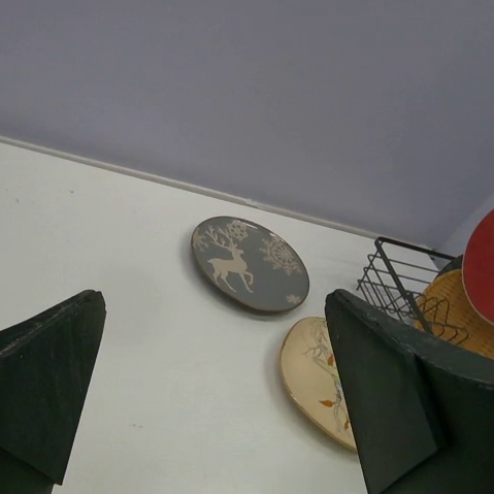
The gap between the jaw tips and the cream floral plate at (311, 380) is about 44.0 centimetres.
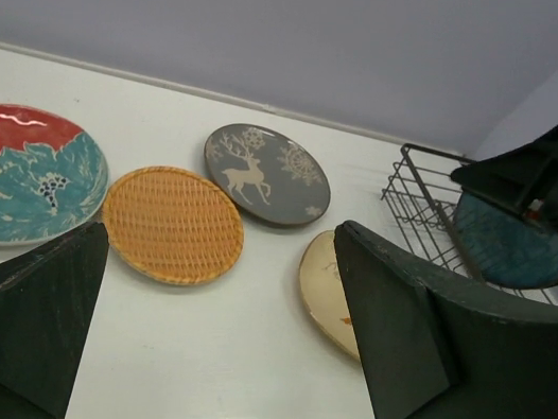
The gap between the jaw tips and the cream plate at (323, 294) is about 41.2 centimetres.
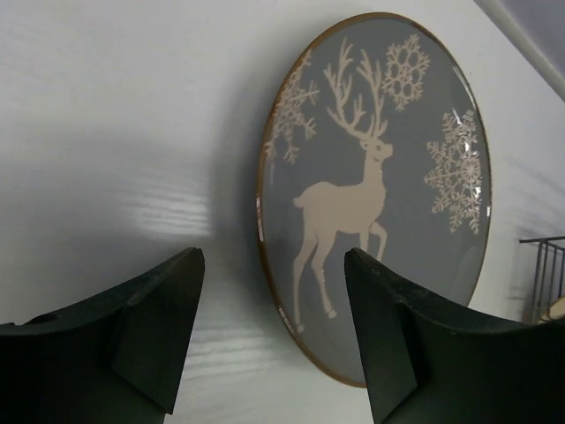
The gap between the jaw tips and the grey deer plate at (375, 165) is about 9.1 centimetres.
